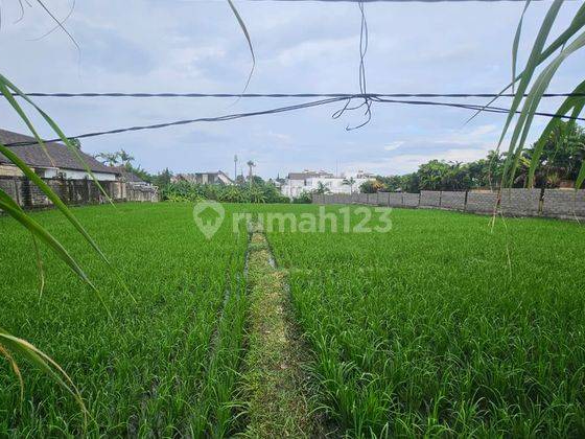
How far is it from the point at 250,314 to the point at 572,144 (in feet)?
72.8

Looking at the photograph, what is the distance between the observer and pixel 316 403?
1744mm

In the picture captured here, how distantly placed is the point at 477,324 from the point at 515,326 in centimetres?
27

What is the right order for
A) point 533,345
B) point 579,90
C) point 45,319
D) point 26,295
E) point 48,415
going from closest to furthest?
point 579,90 < point 48,415 < point 533,345 < point 45,319 < point 26,295

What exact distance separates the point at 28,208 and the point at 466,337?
45.6 ft

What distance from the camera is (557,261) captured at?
171 inches

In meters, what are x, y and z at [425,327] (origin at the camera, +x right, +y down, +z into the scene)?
(0.94, 0.76, 2.35)

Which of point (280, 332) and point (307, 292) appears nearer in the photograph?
point (280, 332)

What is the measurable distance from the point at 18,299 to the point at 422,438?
3.21 m

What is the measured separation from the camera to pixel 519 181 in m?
23.2

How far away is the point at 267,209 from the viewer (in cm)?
1819

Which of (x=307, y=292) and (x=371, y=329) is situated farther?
(x=307, y=292)

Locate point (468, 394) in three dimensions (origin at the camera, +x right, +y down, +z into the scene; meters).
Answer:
(0.89, 0.89, 1.68)

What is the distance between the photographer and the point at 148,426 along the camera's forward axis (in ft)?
4.75

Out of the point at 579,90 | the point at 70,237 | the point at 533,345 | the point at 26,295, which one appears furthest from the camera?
the point at 70,237

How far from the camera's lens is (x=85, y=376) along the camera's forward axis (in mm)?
1774

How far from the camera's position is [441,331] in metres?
2.28

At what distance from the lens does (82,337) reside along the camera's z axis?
2115 millimetres

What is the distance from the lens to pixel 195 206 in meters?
19.4

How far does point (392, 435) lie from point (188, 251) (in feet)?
14.1

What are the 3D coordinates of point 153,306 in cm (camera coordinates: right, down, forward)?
(-120, 75, 287)

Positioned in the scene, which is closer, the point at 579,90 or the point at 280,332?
the point at 579,90

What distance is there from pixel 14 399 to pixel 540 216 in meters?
13.6
